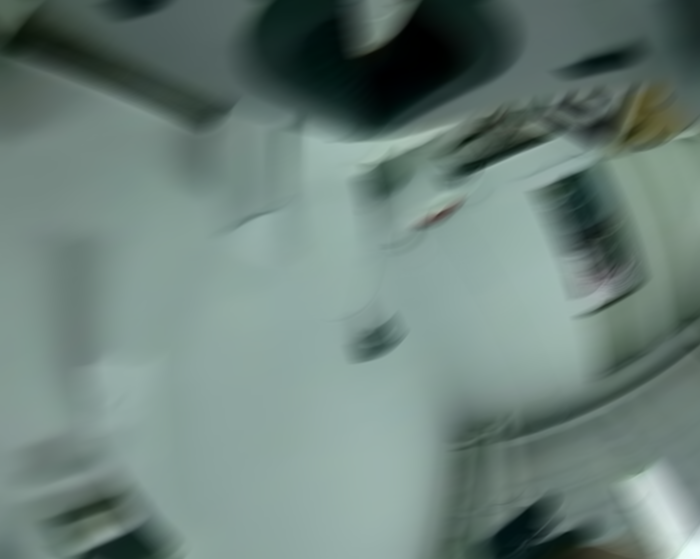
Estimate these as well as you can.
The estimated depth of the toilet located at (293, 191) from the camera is thirty-four centimetres.
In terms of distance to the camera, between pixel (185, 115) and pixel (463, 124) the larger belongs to pixel (463, 124).
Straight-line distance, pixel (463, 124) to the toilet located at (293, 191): one hundred forty-three centimetres.
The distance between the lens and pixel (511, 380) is one hundred seventy-six centimetres.
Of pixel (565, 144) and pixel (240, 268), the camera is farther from pixel (565, 144).
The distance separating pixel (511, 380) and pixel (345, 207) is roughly two hundred thirty-three centimetres.
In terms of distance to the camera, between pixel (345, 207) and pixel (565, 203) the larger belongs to pixel (565, 203).
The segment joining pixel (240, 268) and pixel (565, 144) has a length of two hundred seventy-two centimetres.
